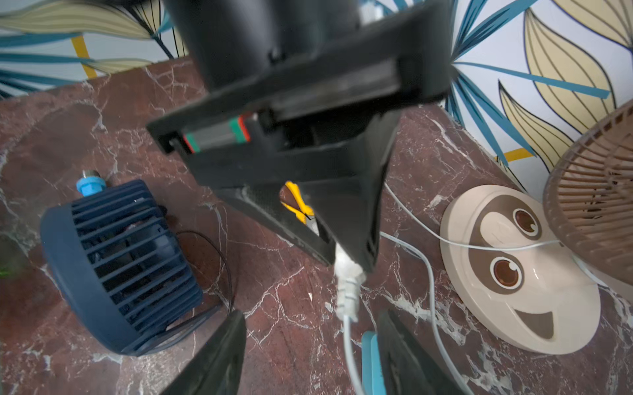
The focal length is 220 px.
The point at column 261, row 251 sits 29.6 centimeters from the camera.
Measured from the camera, the point at column 496, row 314 is 27.9 centimeters away.
Along the camera's viewing axis, the point at column 212, row 125 is 6.6 centimeters out.
By my estimate, the point at column 222, row 130 is 6.5 centimeters from the camera.
The depth of the point at column 496, row 307 is 28.1 centimeters.
